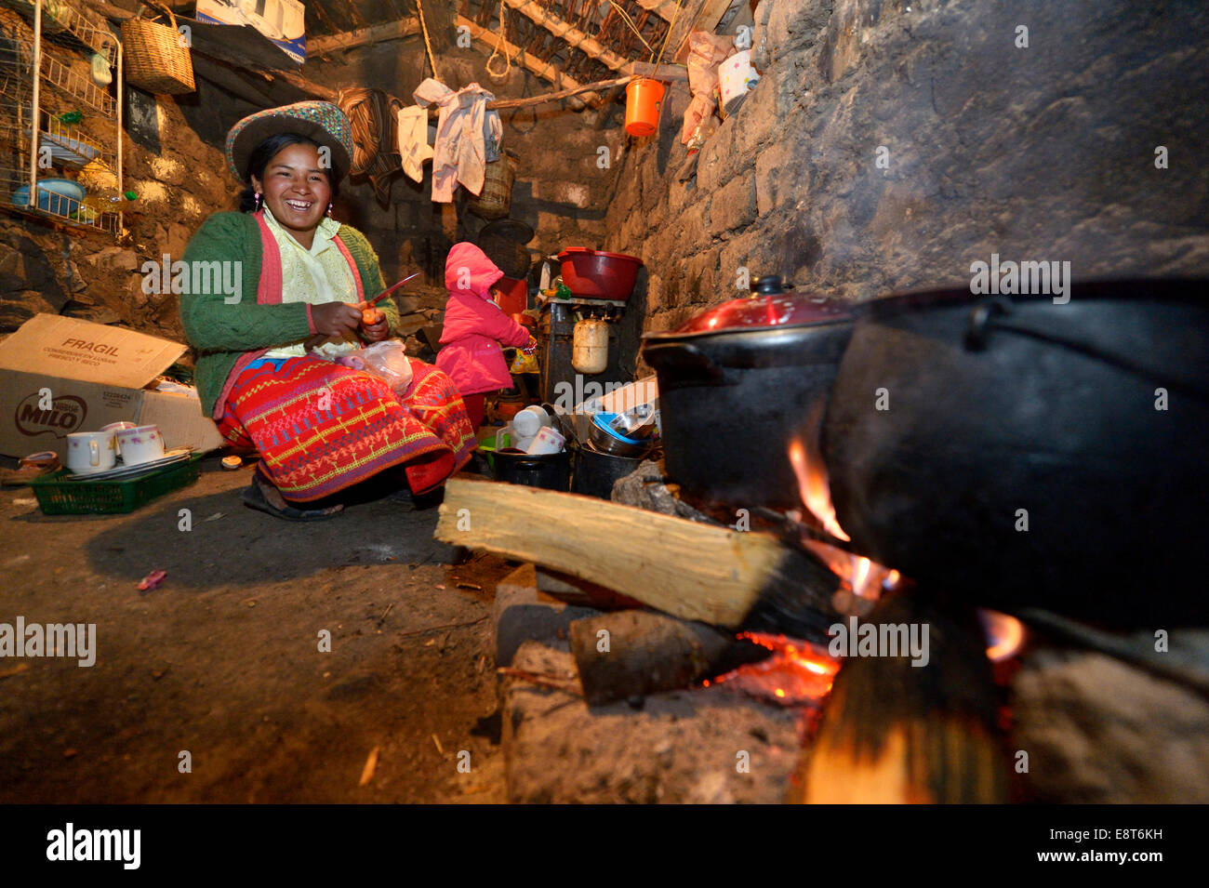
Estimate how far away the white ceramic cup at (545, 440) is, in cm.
276.8
